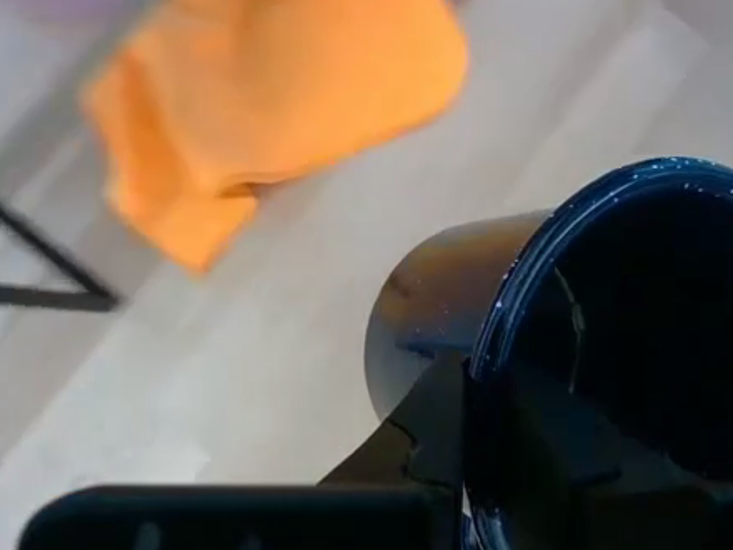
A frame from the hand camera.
- depth reading for point (119, 162) (metres): 0.327
- lens-to-point (107, 382) distance (metres): 0.329
- nearer of point (185, 152) and point (70, 97): point (70, 97)
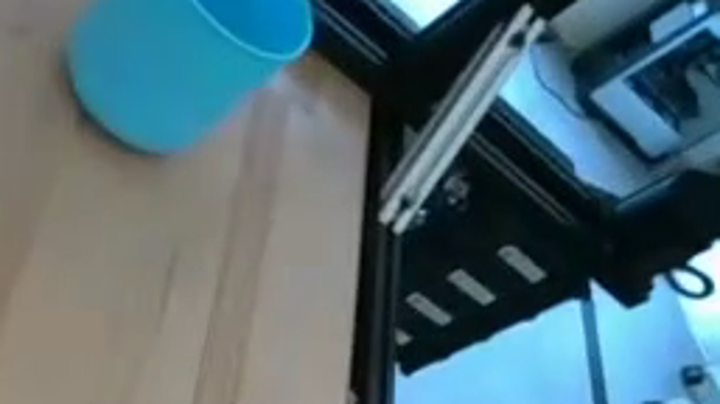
- depth reading for point (303, 312) (metres): 0.481
- lens-to-point (110, 54) distance (metres): 0.404
- nearer of point (696, 315) and point (273, 228): point (273, 228)
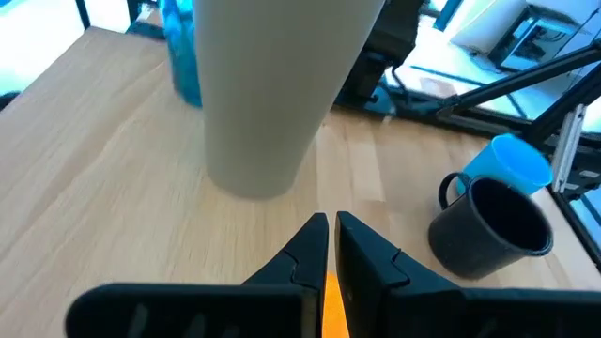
- depth reading for point (92, 282) (metres): 0.135
- lens-to-point (33, 237) distance (metres): 0.140
- nearer of point (253, 85) and point (188, 249): point (253, 85)
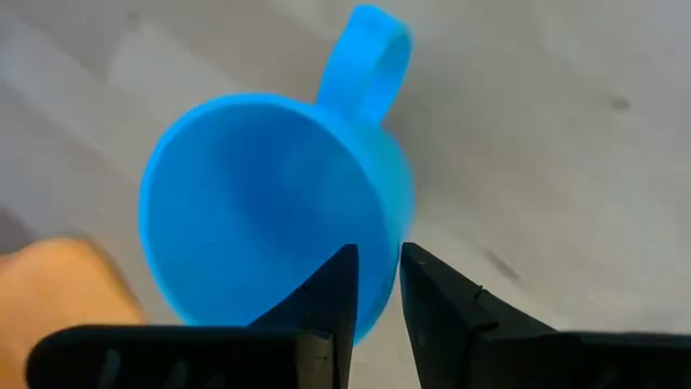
- depth reading for point (539, 99) (metres): 0.156
- lens-to-point (125, 267) distance (metres): 0.244
- nearer of point (472, 347) and point (541, 247): point (472, 347)
